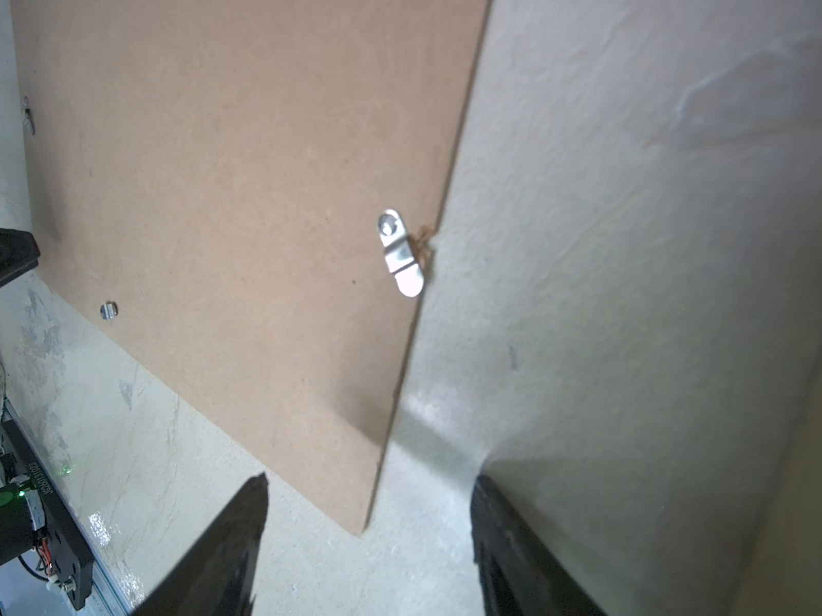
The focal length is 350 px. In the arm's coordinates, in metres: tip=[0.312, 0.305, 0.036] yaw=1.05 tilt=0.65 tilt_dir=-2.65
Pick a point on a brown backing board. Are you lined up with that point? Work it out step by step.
Brown backing board: at (238, 127)
Spot straight below the gripper: (398, 465)
Gap right in the picture ≈ -0.062 m
Gap up in the picture ≈ 0.105 m
Picture right, in the arm's axes = (cos(yaw), sin(yaw)) = (cos(1.05), sin(1.05)) = (0.498, 0.867)
Picture up, in the arm's axes = (-sin(yaw), cos(yaw)) = (-0.867, 0.498)
Move = gap right × picture right + gap up × picture up = -0.062 × (0.498, 0.867) + 0.105 × (-0.867, 0.498) = (-0.122, -0.001) m
New position = tip + move = (0.312, 0.305) + (-0.122, -0.001) = (0.190, 0.304) m
Distance to move = √((-0.122)² + (-0.001)²) = 0.122 m
Lined up (within 0.02 m)? 0.122 ≥ 0.02, so no
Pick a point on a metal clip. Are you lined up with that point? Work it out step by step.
Metal clip: at (403, 266)
Spot straight below the gripper: (398, 465)
Gap right in the picture ≈ 0.002 m
Gap up in the picture ≈ 0.060 m
Picture right, in the arm's axes = (cos(yaw), sin(yaw)) = (cos(1.05), sin(1.05)) = (0.498, 0.867)
Picture up, in the arm's axes = (-sin(yaw), cos(yaw)) = (-0.867, 0.498)
Move = gap right × picture right + gap up × picture up = 0.002 × (0.498, 0.867) + 0.060 × (-0.867, 0.498) = (-0.051, 0.032) m
New position = tip + move = (0.312, 0.305) + (-0.051, 0.032) = (0.261, 0.337) m
Distance to move = √((-0.051)² + 0.032²) = 0.060 m
Lined up (within 0.02 m)? 0.060 ≥ 0.02, so no
